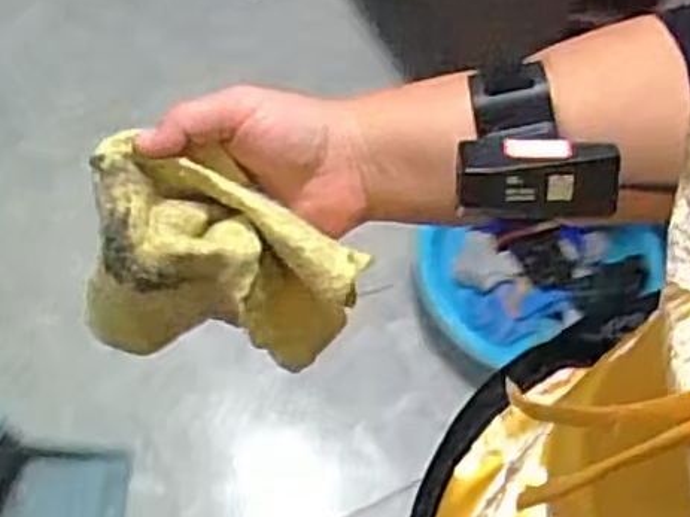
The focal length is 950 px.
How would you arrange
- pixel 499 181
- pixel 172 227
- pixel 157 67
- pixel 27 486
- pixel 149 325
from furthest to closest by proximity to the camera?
1. pixel 157 67
2. pixel 27 486
3. pixel 149 325
4. pixel 172 227
5. pixel 499 181

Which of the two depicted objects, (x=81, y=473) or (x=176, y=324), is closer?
(x=176, y=324)

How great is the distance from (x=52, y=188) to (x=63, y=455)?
48.4 centimetres

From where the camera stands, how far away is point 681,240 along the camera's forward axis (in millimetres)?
213

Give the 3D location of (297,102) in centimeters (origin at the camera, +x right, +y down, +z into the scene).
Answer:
(-2.3, -7.6, 46.1)

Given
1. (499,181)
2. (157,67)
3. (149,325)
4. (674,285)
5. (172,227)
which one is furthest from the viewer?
(157,67)

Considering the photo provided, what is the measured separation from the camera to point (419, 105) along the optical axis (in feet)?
1.518

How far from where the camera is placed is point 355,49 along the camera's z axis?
1.745 meters

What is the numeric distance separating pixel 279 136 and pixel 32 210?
1.225m

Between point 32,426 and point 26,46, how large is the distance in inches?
26.51

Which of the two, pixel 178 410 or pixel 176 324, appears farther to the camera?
pixel 178 410

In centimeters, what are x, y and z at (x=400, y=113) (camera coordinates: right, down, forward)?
(2.7, -7.0, 46.2)

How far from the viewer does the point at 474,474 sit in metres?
0.452

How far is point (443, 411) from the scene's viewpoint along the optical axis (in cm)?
148.3

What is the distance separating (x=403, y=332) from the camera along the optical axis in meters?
1.456

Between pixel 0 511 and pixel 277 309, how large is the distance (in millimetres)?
942

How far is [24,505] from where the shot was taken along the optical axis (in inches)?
50.88

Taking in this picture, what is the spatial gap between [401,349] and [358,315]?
0.097m

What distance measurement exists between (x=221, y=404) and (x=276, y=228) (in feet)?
3.288

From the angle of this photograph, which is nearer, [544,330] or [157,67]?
[544,330]

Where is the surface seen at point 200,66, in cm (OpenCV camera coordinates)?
(-26.2, -34.8, 171.9)

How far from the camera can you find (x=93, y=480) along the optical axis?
1342mm

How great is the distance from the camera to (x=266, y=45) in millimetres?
1731
